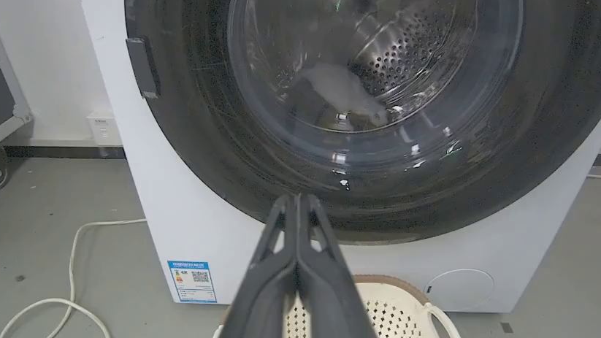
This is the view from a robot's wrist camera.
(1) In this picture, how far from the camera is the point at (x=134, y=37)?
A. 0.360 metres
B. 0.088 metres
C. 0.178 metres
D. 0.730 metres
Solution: A
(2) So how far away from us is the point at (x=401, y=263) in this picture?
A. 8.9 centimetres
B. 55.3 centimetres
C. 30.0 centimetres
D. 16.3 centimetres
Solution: B
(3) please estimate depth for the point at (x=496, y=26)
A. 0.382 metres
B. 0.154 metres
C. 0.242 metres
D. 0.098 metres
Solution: A
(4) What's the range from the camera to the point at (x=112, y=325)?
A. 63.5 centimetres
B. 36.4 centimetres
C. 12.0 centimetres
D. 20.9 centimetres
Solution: A
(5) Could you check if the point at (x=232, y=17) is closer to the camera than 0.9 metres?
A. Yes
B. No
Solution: A
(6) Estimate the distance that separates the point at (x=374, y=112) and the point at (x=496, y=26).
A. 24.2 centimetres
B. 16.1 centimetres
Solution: B
